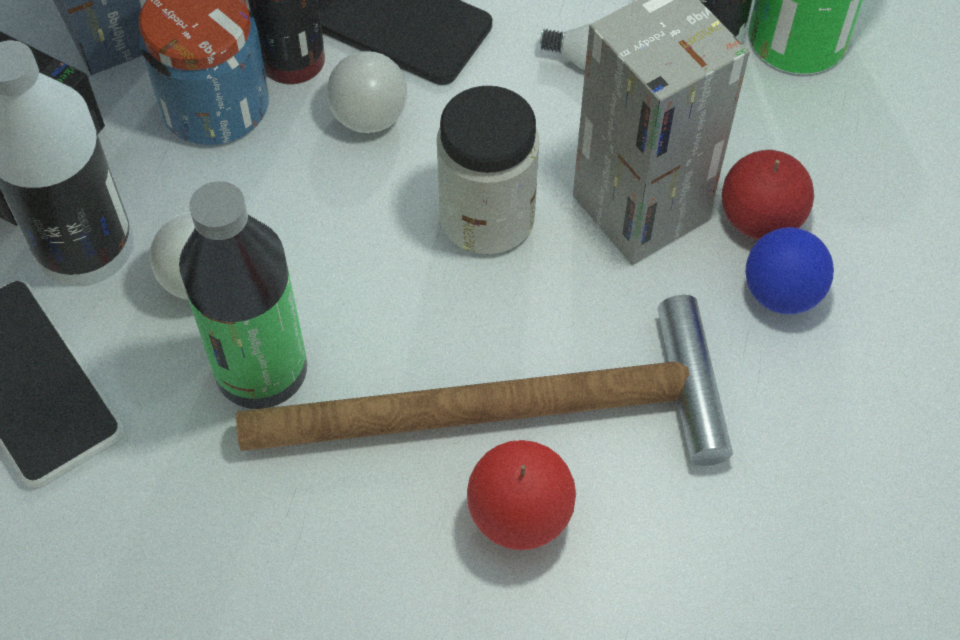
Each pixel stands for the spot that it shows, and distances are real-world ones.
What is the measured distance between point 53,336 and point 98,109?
177 millimetres

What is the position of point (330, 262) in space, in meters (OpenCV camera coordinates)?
(-0.101, -0.039, 1.007)

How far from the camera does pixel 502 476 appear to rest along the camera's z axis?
0.864 metres

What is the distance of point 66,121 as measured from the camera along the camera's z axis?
34.72 inches

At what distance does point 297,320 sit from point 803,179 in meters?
0.345

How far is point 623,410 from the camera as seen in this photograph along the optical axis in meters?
0.951

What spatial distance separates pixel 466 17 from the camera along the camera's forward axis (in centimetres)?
110.6

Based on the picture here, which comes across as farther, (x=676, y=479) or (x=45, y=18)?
(x=45, y=18)

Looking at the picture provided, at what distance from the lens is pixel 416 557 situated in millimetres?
901

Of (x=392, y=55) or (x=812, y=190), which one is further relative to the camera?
(x=392, y=55)

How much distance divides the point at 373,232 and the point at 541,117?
0.154 m

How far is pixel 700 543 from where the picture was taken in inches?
35.68

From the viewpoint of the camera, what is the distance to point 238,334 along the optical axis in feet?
2.845

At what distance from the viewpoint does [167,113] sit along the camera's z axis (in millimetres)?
1035

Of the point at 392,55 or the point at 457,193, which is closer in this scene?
the point at 457,193

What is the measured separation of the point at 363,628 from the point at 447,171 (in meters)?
0.288

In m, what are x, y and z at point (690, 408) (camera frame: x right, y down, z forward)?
(0.131, 0.055, 0.926)
